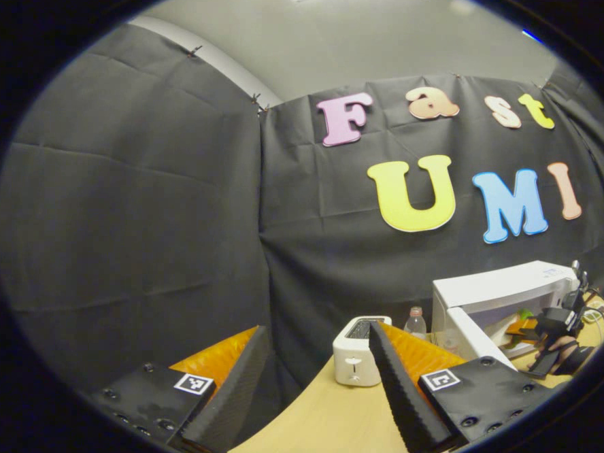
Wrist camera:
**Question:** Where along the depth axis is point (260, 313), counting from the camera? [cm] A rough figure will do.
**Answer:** It's 82 centimeters away.

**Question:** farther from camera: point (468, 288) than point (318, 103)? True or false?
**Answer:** false

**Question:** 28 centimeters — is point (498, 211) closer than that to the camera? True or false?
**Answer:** false

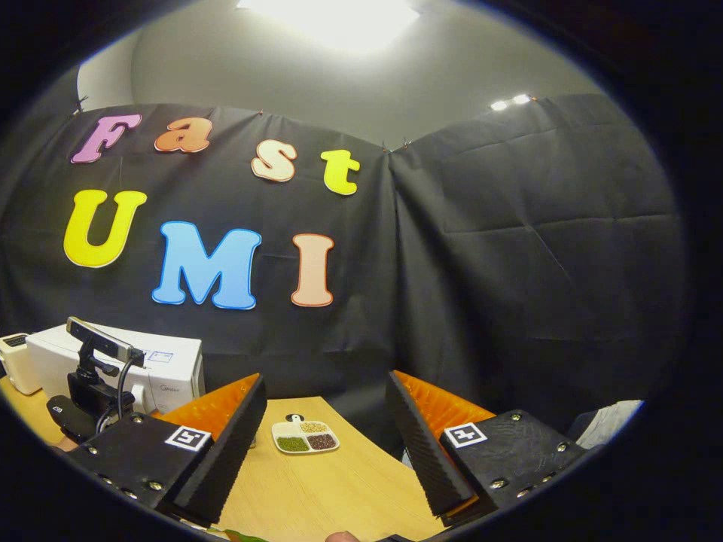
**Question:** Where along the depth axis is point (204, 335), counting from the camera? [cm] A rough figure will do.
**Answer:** It's 60 centimeters away.

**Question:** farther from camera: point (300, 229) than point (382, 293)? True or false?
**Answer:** false

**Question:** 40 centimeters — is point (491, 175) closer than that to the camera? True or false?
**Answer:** false

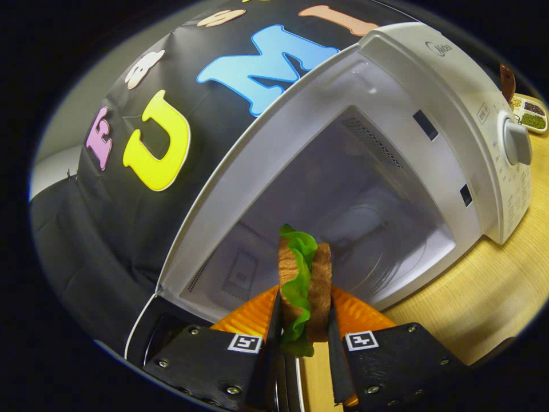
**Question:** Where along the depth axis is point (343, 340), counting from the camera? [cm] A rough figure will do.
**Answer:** It's 6 centimeters away.

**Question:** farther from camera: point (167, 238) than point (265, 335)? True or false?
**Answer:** true

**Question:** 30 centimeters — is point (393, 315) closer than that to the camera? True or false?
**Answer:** true

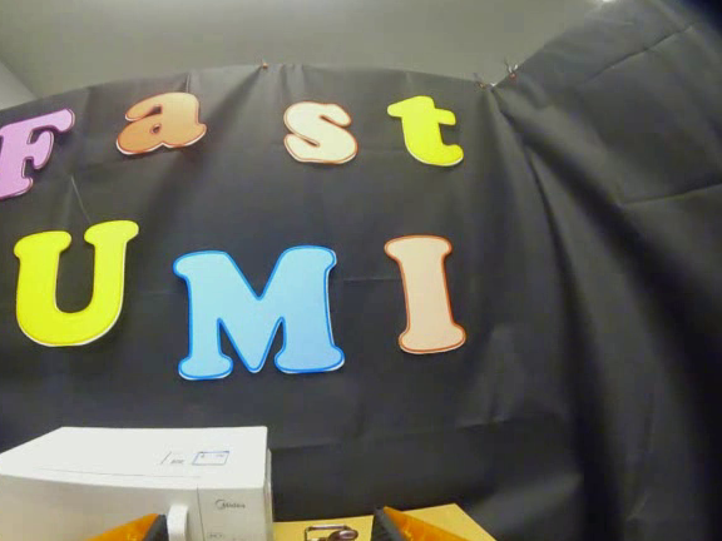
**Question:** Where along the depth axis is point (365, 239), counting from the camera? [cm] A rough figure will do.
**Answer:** It's 91 centimeters away.

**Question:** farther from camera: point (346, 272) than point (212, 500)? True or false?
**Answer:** true

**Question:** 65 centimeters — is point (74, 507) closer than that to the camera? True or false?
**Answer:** true

